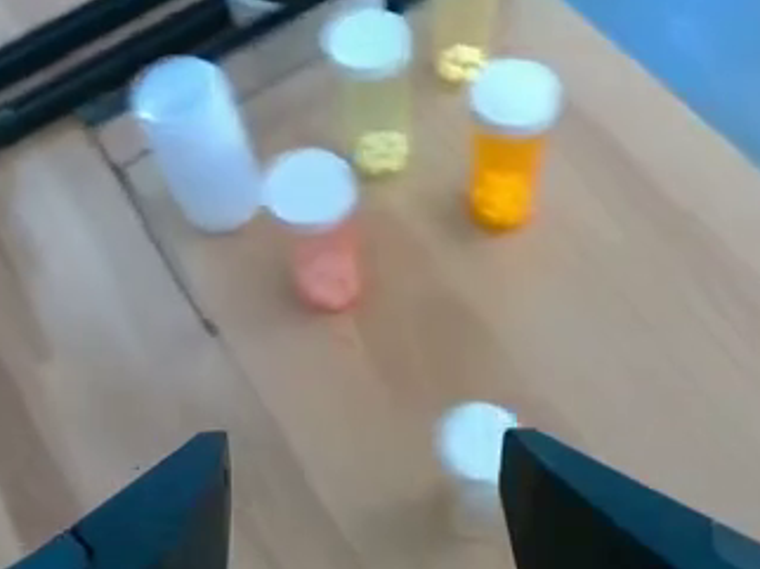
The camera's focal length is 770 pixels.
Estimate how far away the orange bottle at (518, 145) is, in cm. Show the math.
Physical span ≈ 2.2 cm
Edges: (474, 144), (547, 146)
Span in pixels = √((547 − 474)² + (146 − 144)²) = 73 px
Depth = focal length × physical span ÷ span in pixels = 770 × 2.2 ÷ 73 = 23.2 cm
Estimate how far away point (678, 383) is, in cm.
24.6
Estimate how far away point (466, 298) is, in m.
0.272
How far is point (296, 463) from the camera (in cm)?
25.1
